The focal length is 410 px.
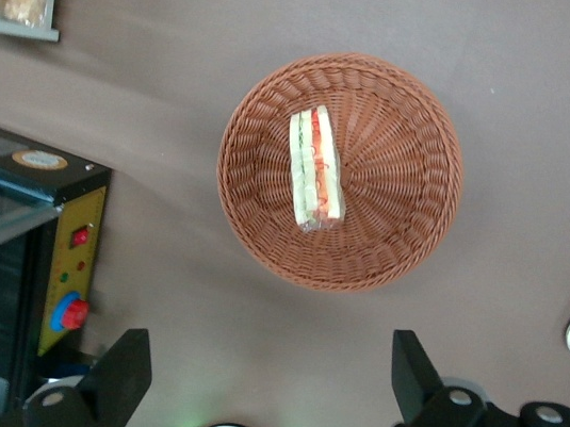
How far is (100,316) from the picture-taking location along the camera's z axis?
67.7 cm

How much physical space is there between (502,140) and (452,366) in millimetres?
338

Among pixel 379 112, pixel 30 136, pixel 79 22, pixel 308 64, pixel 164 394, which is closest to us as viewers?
pixel 308 64

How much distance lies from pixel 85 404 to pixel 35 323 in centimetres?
52.3

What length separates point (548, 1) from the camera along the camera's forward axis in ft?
1.452

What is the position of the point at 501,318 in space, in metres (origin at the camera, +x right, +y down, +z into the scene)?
(0.306, 0.149, 0.570)

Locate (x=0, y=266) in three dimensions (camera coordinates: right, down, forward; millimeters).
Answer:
(-344, 64, 516)

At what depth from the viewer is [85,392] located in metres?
0.117

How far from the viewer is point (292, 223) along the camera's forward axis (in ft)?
1.838

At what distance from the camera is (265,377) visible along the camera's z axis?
66.3 centimetres

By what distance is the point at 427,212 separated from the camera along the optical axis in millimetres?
504

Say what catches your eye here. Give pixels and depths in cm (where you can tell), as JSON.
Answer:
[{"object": "basket", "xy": [340, 171]}, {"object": "sandwich", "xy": [314, 166], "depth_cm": 45.2}]

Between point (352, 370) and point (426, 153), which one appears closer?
point (426, 153)

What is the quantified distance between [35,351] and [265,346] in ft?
1.033

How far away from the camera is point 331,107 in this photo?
0.502 meters

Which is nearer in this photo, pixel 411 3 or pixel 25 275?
pixel 411 3

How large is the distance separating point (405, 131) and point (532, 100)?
0.154m

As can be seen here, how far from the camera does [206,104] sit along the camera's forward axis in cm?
54.3
